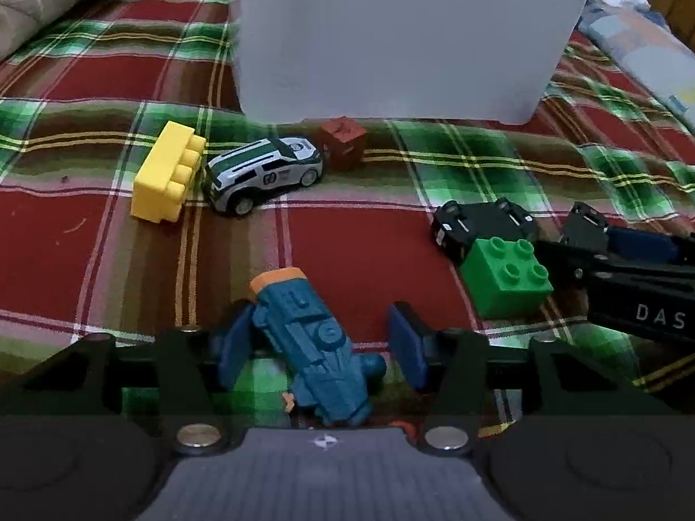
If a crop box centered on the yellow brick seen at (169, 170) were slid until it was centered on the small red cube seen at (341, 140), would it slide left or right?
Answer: right
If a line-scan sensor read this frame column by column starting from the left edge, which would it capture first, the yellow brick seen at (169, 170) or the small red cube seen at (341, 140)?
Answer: the yellow brick
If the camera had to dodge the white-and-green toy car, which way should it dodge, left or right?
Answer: right
